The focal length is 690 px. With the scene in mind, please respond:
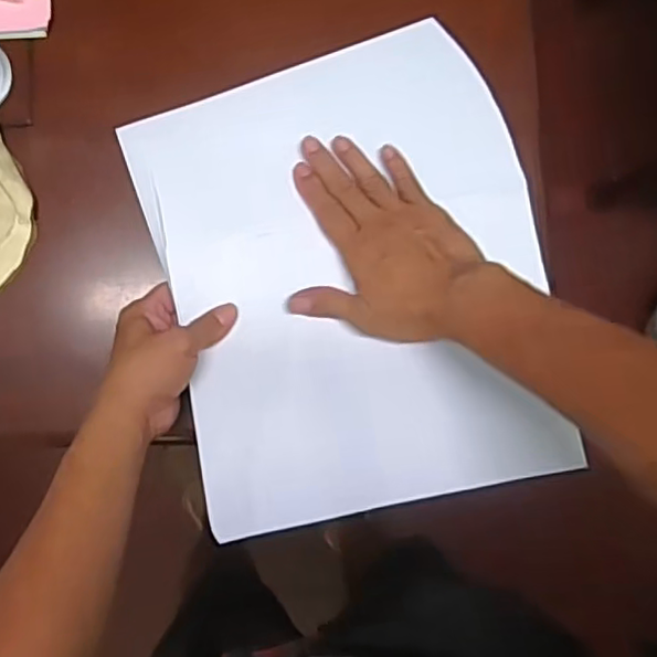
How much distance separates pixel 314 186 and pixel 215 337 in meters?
0.138

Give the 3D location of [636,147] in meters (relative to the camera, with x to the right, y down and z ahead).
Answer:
(0.550, -0.344, 1.352)

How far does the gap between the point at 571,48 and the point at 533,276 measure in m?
1.000

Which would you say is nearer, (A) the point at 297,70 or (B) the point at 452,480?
(B) the point at 452,480

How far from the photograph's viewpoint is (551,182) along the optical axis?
1450 mm

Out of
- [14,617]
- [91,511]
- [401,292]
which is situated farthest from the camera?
[401,292]

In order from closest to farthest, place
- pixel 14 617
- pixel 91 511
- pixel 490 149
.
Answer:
pixel 14 617 → pixel 91 511 → pixel 490 149

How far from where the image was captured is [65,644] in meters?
0.366

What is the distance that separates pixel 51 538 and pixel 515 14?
507 mm

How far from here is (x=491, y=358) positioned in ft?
1.496

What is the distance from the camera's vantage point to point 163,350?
18.11 inches

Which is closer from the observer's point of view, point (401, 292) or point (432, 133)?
point (401, 292)

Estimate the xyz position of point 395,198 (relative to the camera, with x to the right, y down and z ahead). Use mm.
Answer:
(46, -100, 522)

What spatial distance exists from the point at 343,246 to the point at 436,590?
24.0cm

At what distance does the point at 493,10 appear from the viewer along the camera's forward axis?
55.0 cm

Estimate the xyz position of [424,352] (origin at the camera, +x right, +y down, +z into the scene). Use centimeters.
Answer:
(6.4, 1.4, 51.9)

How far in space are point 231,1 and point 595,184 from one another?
1032 millimetres

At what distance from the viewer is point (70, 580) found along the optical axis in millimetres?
381

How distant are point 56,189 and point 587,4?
115.8 cm

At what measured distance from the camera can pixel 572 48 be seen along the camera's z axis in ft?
4.456

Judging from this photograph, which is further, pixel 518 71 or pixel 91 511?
pixel 518 71

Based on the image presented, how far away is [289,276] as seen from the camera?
52.3 centimetres

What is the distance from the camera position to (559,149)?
56.02 inches
